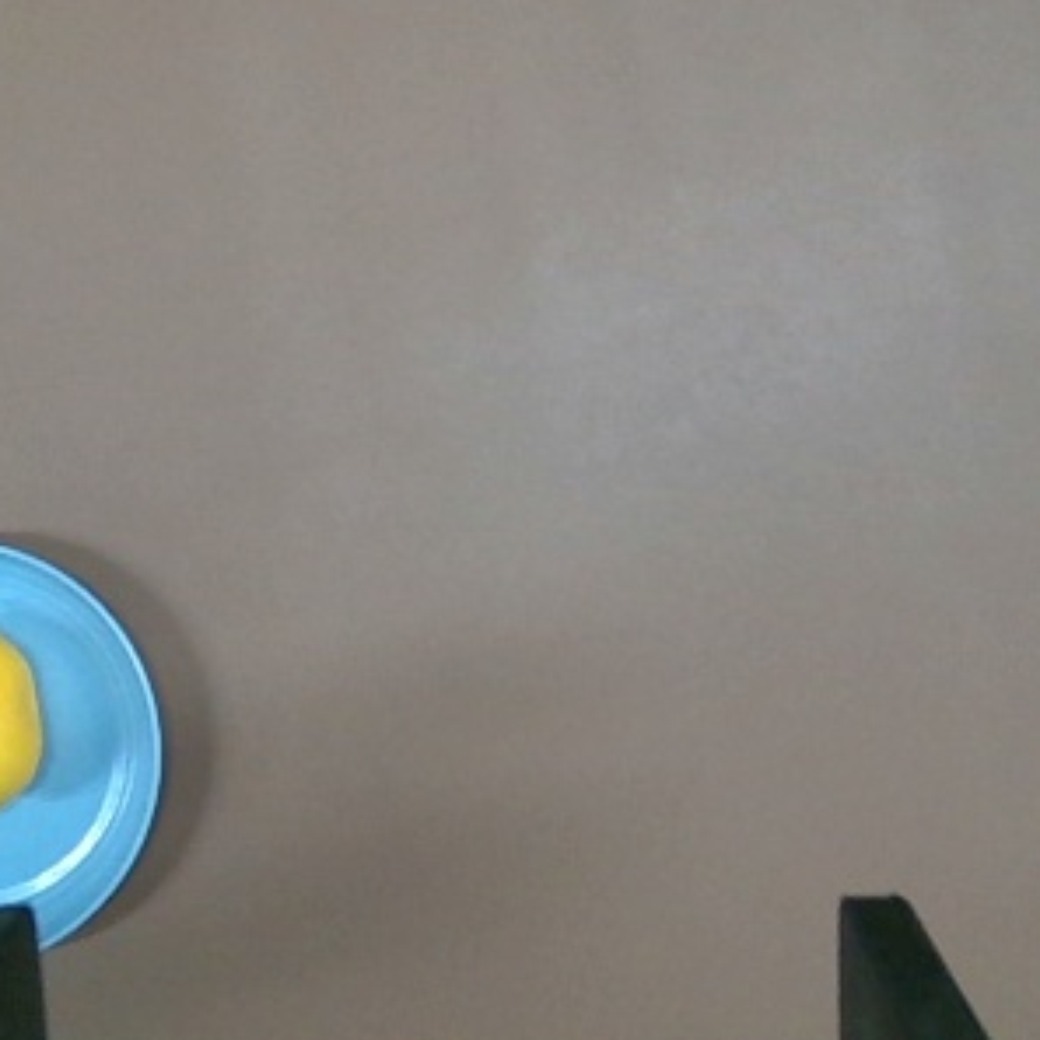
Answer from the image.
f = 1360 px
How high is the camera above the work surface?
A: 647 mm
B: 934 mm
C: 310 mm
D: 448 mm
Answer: A: 647 mm
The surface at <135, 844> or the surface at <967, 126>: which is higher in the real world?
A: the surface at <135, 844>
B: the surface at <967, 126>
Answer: A: the surface at <135, 844>
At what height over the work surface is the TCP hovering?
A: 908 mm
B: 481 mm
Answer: B: 481 mm
